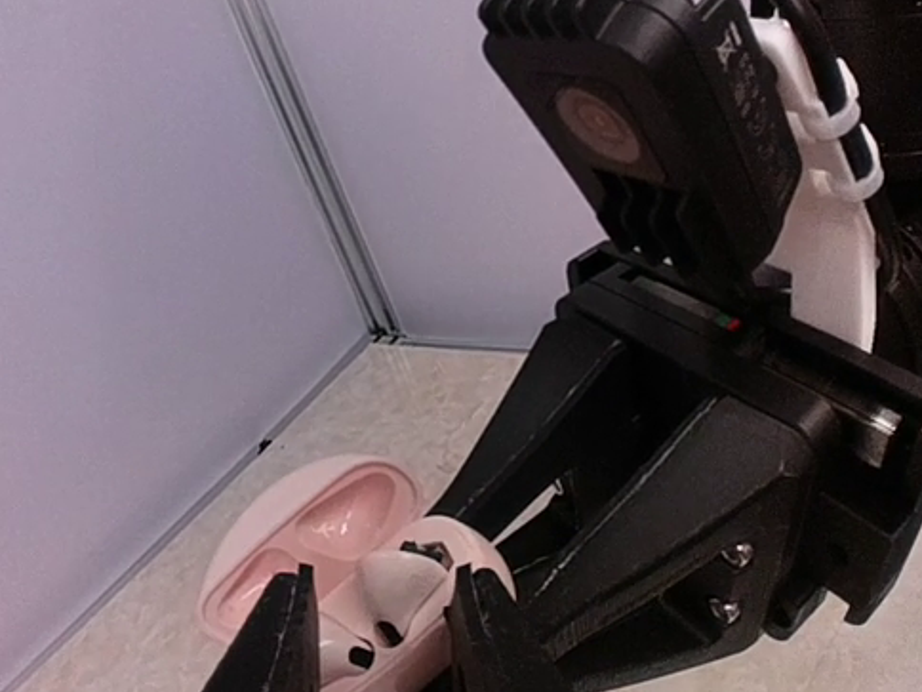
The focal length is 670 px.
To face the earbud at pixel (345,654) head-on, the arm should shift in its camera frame down.
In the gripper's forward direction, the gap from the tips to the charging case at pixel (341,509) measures 2 centimetres.
